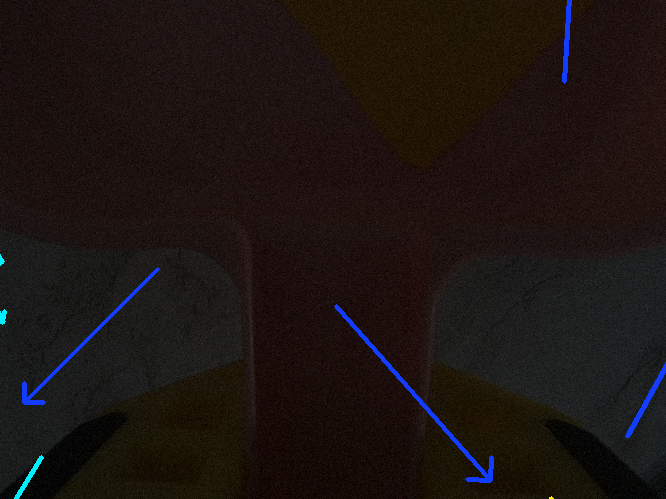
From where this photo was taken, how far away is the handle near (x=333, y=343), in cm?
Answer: roughly 6cm
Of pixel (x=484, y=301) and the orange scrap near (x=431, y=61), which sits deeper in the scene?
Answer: pixel (x=484, y=301)
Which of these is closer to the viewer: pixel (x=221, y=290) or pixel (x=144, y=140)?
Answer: pixel (x=144, y=140)
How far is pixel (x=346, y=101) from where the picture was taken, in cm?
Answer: roughly 9cm
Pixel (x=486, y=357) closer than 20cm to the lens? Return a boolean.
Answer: true
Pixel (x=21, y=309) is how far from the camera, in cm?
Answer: roughly 12cm
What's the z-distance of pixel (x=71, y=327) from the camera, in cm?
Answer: roughly 13cm
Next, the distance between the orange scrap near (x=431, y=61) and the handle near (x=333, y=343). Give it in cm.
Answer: roughly 7cm
